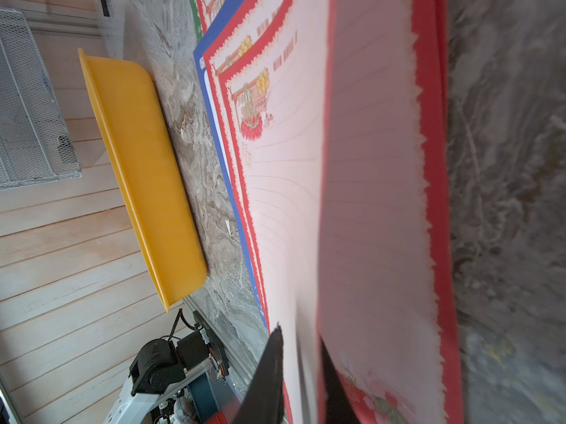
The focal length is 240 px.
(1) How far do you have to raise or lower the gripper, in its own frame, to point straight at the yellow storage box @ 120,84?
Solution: Up by 0.085 m
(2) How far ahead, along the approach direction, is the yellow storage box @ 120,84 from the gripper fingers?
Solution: Approx. 0.263 m
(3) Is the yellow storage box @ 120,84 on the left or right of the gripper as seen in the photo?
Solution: Left
